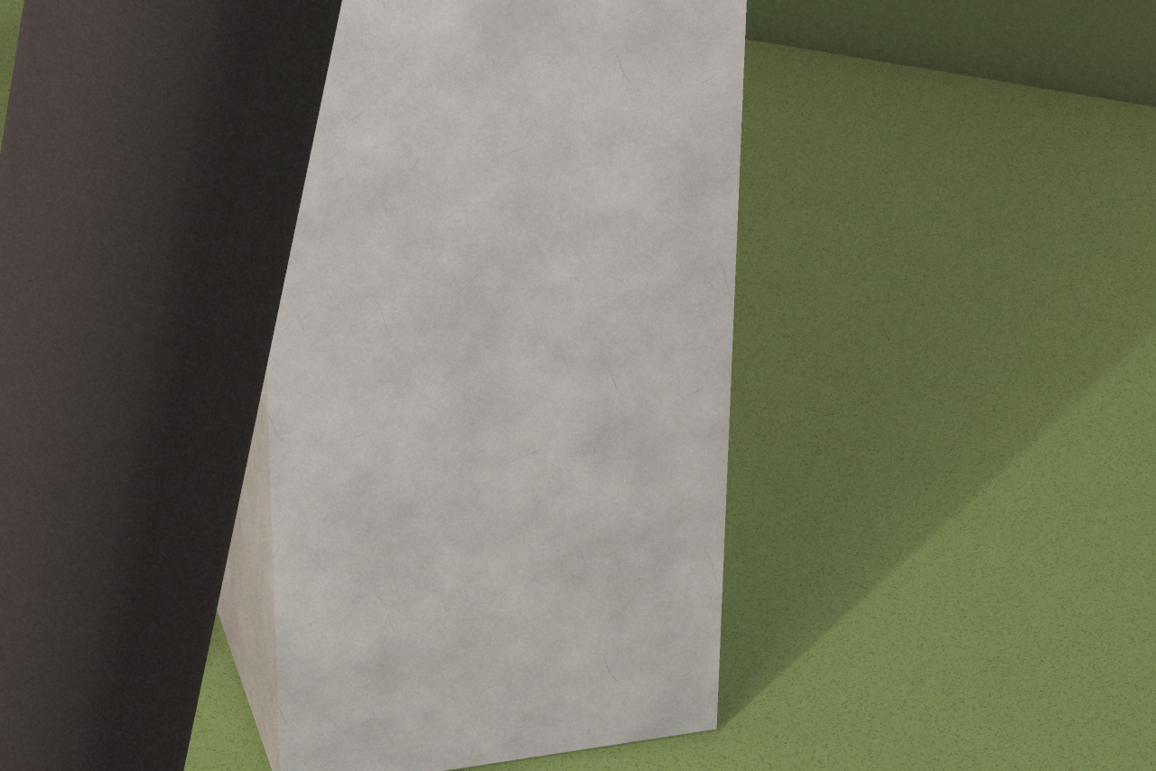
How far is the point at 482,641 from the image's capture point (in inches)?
97.52

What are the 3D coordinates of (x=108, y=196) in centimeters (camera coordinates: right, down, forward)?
(-8.6, -3.5, 66.8)

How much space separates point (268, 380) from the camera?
7.641ft

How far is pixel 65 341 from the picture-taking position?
27.01 inches

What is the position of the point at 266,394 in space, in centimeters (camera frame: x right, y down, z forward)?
(-20.0, 0.6, 233.6)

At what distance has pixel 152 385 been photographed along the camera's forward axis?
0.690 metres

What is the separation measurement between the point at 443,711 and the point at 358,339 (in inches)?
12.11

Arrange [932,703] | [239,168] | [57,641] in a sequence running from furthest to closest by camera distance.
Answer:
[932,703], [57,641], [239,168]

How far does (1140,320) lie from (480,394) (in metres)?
0.909

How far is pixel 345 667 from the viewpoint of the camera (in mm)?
2457

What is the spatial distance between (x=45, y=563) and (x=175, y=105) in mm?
106

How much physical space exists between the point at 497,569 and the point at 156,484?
5.741 feet

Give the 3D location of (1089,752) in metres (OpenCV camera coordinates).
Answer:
(0.361, 0.259, 2.559)

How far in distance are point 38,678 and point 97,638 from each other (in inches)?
0.63

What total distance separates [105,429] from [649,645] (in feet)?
6.027

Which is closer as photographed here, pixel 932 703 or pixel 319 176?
pixel 319 176

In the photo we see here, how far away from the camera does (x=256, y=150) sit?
669 mm

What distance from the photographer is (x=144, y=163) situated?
0.664 meters

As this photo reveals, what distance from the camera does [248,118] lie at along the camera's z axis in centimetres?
66.4

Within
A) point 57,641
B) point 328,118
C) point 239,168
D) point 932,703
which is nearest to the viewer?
point 239,168

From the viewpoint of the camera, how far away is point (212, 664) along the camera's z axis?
8.651 feet

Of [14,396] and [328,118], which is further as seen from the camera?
[328,118]

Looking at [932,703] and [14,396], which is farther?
[932,703]
